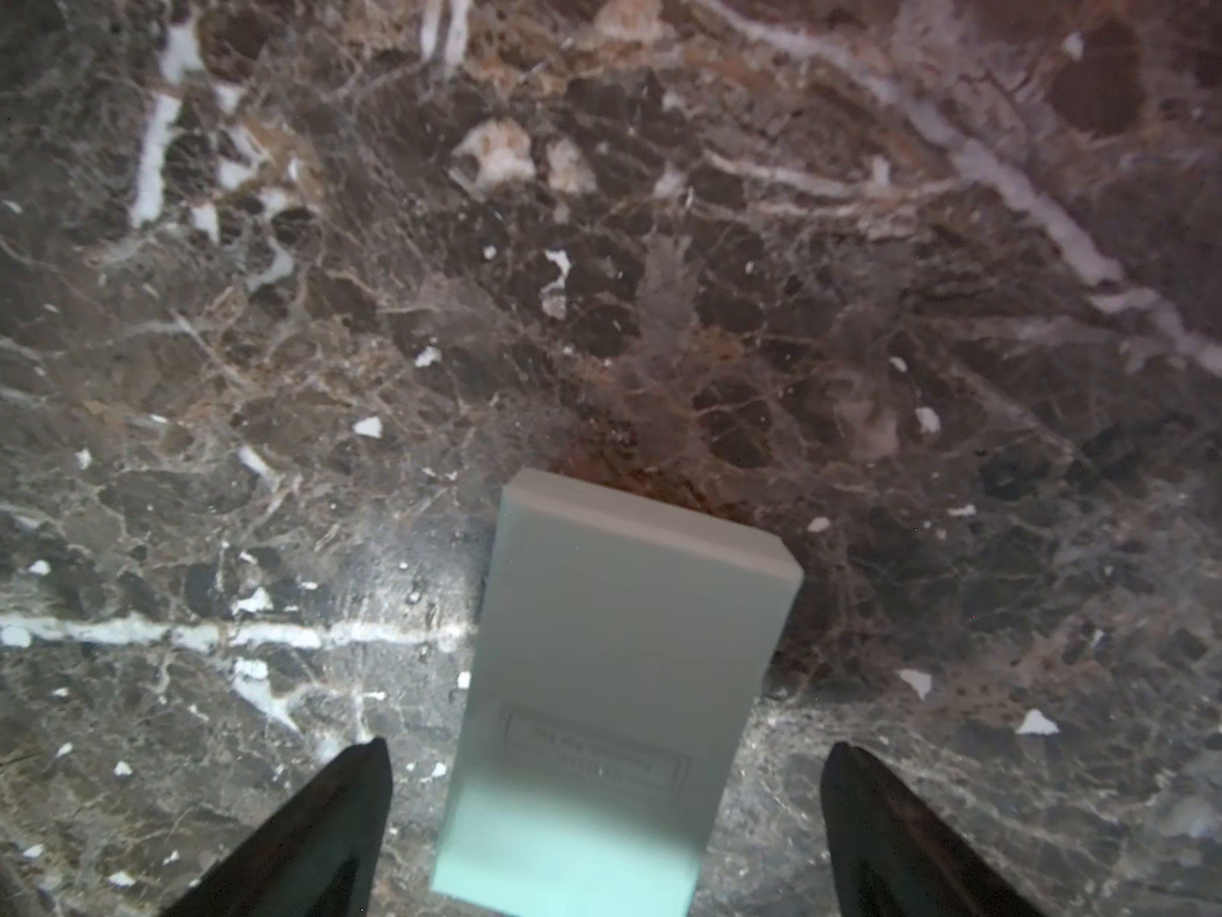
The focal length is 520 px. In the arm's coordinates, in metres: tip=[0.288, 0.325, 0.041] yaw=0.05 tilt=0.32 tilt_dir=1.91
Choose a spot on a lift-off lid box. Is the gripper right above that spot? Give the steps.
Lift-off lid box: at (622, 650)
Spot straight below the gripper: (605, 765)
Gap right in the image ≈ 0.002 m
Gap up in the image ≈ 0.022 m
Image right, in the arm's axes = (cos(yaw), sin(yaw)) = (cos(0.05), sin(0.05)) = (0.999, 0.050)
Image up, in the arm's axes = (-sin(yaw), cos(yaw)) = (-0.050, 0.999)
Move = gap right × image right + gap up × image up = 0.002 × (0.999, 0.050) + 0.022 × (-0.050, 0.999) = (0.001, 0.022) m
New position = tip + move = (0.288, 0.325) + (0.001, 0.022) = (0.289, 0.347) m
Length of the move = √(0.001² + 0.022²) = 0.022 m
Lined up (within 0.02 m)? 0.022 ≥ 0.02, so no
